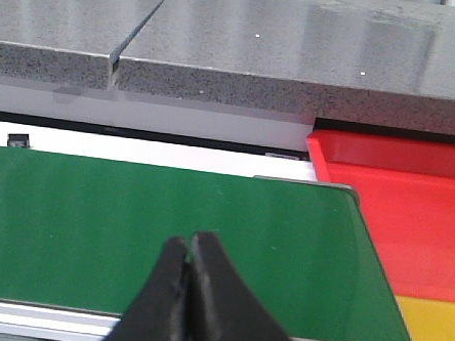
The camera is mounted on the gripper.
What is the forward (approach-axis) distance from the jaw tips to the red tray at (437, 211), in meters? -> Around 0.336 m forward.
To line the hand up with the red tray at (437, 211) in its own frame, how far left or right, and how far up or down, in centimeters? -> You'd move 23.4 cm right and 16.8 cm down.
